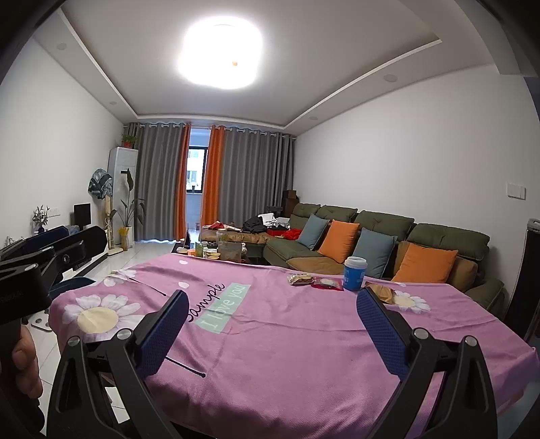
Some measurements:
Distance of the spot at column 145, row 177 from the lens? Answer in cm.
339.5
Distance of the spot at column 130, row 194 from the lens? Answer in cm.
308.1
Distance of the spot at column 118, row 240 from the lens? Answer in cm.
288.4
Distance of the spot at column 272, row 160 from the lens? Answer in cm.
413.9
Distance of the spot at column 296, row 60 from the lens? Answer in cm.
161.7
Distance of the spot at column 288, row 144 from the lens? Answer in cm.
417.6
